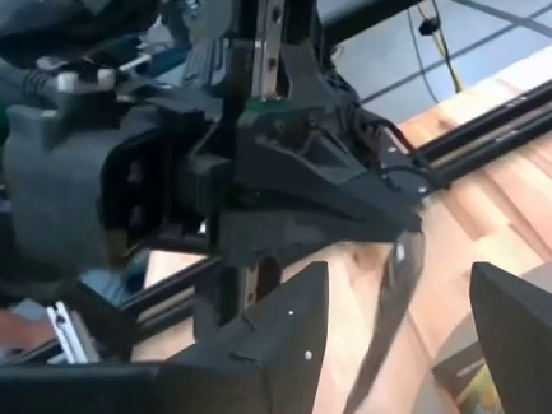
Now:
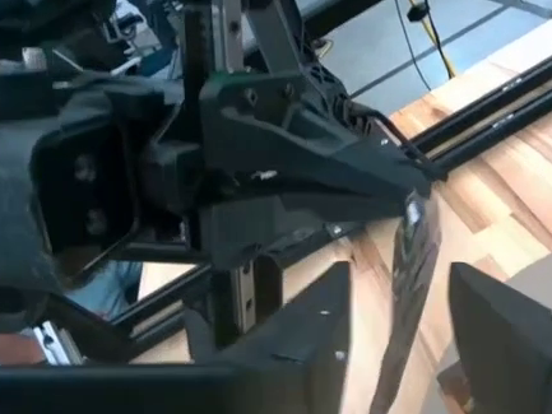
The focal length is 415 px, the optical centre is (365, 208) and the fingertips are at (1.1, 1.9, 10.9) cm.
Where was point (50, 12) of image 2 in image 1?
[107, 21]
